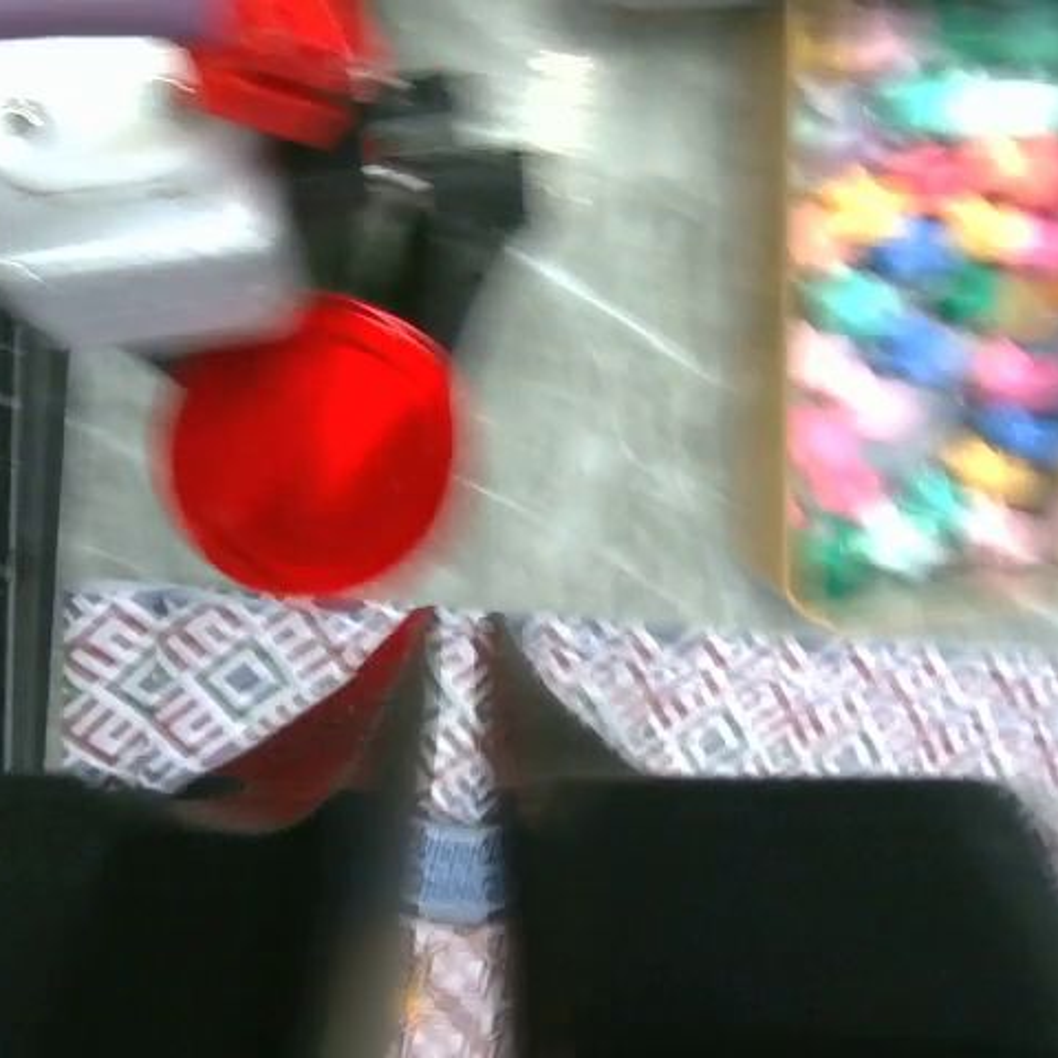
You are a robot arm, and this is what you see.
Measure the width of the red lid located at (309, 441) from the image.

0.057 m.

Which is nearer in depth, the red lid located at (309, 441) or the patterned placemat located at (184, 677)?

The red lid.

